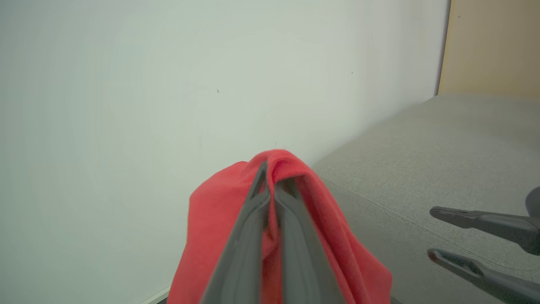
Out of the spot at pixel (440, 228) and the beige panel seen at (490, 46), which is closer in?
spot at pixel (440, 228)
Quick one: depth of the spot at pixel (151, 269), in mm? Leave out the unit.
579
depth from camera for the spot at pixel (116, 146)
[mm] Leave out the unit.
444
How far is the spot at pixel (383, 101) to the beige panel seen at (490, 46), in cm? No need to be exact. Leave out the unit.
54
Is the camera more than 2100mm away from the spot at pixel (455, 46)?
no
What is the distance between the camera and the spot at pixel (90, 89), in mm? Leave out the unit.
389
